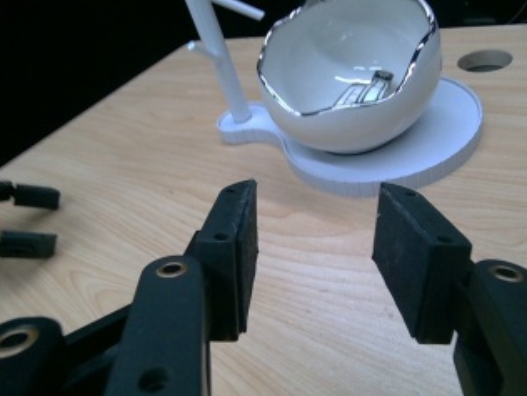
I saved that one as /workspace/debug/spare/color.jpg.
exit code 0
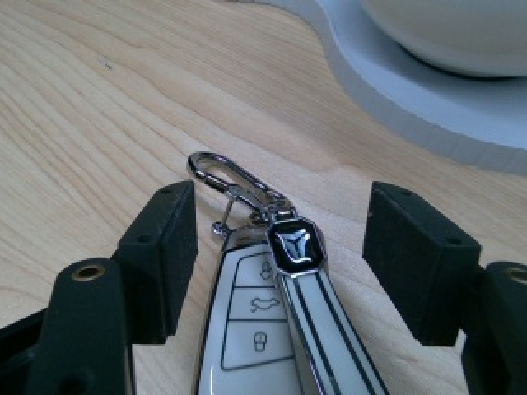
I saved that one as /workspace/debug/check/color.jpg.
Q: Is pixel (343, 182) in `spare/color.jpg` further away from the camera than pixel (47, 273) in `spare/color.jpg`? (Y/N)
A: N.
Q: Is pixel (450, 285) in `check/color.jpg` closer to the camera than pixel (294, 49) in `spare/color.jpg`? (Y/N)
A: Y.
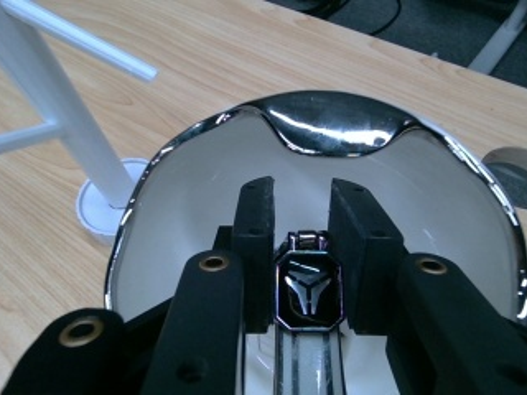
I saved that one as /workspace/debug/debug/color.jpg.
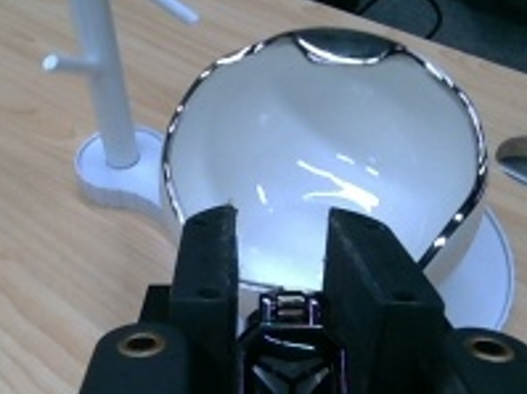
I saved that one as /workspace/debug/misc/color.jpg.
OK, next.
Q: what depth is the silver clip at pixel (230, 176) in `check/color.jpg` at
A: ~15.1 centimetres.
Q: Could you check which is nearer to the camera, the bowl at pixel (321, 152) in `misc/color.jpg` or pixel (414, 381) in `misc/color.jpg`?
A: Pixel (414, 381) in `misc/color.jpg`.
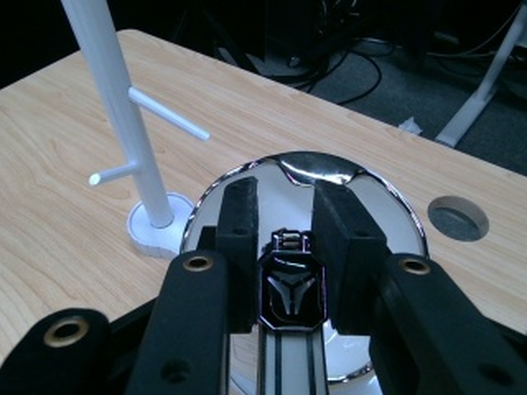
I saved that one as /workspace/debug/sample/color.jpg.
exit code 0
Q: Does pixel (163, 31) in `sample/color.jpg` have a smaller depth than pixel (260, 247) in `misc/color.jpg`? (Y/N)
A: N.
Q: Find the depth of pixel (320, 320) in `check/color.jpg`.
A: ~9.6 centimetres.
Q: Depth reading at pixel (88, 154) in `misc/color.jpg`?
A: ~34.9 centimetres.
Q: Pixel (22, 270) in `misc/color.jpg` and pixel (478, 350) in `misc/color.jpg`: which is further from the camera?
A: Pixel (22, 270) in `misc/color.jpg`.
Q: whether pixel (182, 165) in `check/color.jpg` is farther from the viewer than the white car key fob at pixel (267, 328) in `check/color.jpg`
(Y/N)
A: Y.
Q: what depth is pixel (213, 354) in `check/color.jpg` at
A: ~10.3 centimetres.
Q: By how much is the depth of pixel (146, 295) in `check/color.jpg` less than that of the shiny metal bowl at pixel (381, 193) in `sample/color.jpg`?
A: 12.6 centimetres.
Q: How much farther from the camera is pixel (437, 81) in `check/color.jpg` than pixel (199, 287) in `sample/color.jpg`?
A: 9.0 centimetres.
